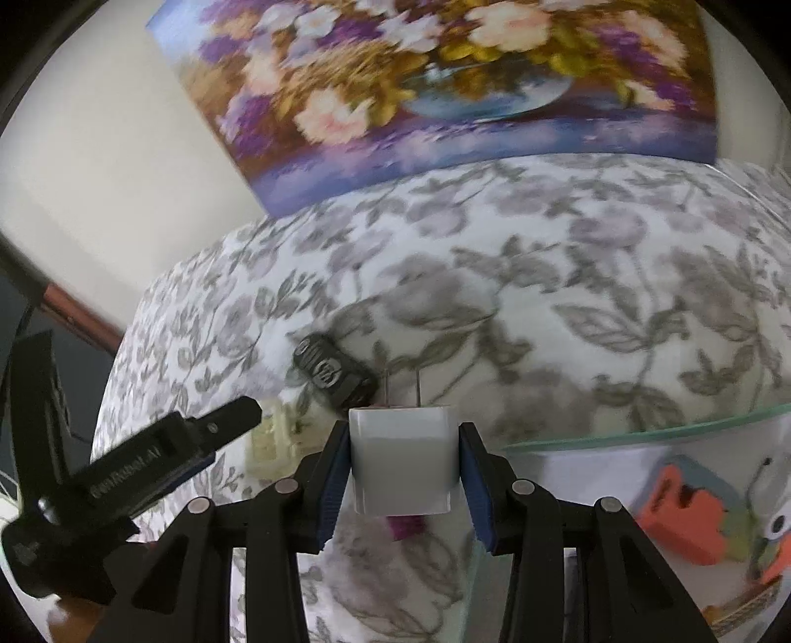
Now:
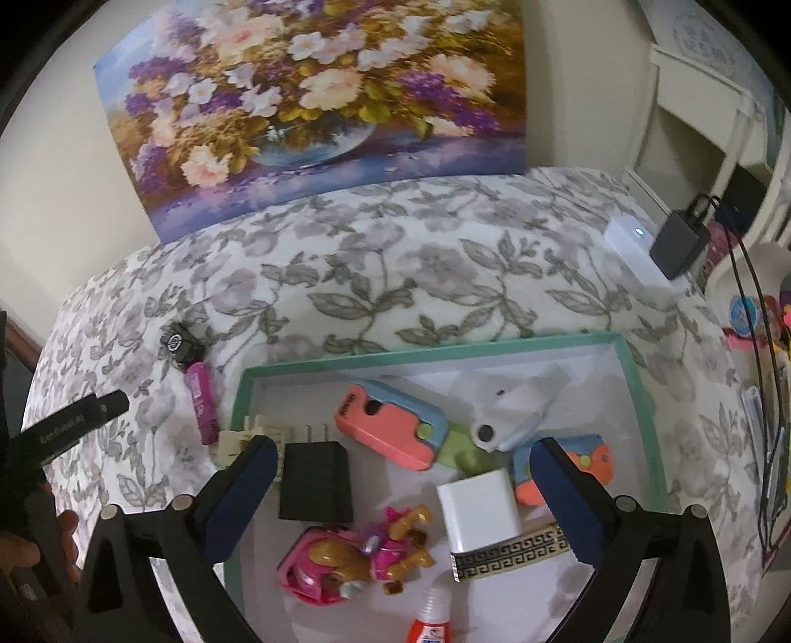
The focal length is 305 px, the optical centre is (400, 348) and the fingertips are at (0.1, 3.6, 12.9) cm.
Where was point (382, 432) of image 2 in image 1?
[693, 528]
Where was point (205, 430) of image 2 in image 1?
[398, 521]
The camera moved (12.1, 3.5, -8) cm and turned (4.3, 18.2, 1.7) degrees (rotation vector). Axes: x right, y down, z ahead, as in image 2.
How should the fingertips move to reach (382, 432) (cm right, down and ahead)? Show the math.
Same point in image 1: (693, 528)
Lens distortion: too large to triangulate
Estimated depth ≈ 18.3 cm
Right of the camera ≈ -1.1 cm
Down from the camera ≈ 5.2 cm
Offset = (right, down, depth) - fingertips = (-1.1, 5.2, 18.3) - (0.1, 3.6, 12.9) = (-1.2, 1.6, 5.4) cm
Would the fingertips close on that exact spot? no
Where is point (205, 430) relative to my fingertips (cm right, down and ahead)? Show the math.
Same point in image 1: (398, 521)
Lens distortion: large, but it mostly cancels out here
With the camera's turn undone = (398, 521) rotated by (-4.3, -18.2, -1.7) degrees = (301, 565)
Parallax in y = 565 - 430 = 135 px
Pixels from centre = 565 - 348 = 217 px
Depth = (focal length · move down - pixels from centre · move ahead) / parallax = (305 · 3.5 - 217 · (-8)) / 135 = (1067.5 - (-1736)) / 135 = 2803.5 / 135 = 20.8 cm
Right of the camera ≈ -16.2 cm
Down from the camera ≈ 6.8 cm
Offset = (right, down, depth) - fingertips = (-16.2, 6.8, 20.8) - (0.1, 3.6, 12.9) = (-16.3, 3.2, 7.9) cm
Would the fingertips close on that exact spot? no
